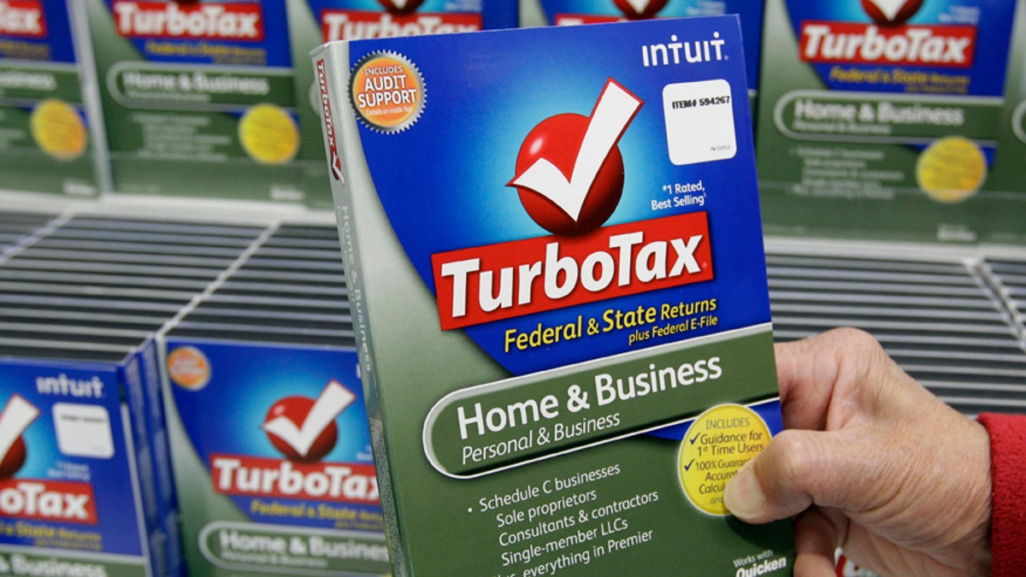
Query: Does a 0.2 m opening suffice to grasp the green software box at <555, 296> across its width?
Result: Yes.
